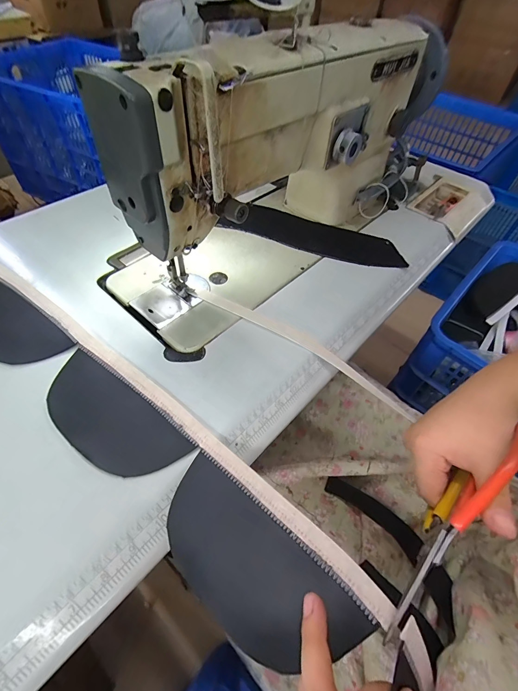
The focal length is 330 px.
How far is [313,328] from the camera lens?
1.327 feet

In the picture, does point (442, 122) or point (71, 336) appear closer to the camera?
point (71, 336)

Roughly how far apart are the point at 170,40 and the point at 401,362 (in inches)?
74.83

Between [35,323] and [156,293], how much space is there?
13.9 cm

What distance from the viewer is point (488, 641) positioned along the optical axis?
0.220 meters

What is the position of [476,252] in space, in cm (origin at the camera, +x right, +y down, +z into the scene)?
(90.2, -38.3, 138.0)

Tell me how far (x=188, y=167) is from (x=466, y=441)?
1.065 feet

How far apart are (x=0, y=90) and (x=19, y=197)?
0.873 meters

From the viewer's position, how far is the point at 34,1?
154.7 cm

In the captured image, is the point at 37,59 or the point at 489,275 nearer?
the point at 489,275

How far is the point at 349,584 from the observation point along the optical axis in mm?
226

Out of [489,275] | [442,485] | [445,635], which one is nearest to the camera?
[442,485]

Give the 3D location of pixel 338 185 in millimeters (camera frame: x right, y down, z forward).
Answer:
(120, -239, 498)

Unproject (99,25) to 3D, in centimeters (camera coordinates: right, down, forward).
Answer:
(-82.3, -165.2, 172.1)

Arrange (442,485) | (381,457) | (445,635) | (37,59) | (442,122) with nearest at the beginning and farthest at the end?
(442,485) → (445,635) → (381,457) → (37,59) → (442,122)

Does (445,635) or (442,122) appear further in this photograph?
(442,122)

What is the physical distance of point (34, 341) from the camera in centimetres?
37.0

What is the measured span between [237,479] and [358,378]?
183 millimetres

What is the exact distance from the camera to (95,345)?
0.368 m

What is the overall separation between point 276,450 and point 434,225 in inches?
17.95

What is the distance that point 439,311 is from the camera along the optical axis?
64.1cm

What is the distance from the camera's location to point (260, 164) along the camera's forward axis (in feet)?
1.175

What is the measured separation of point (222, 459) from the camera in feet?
0.969
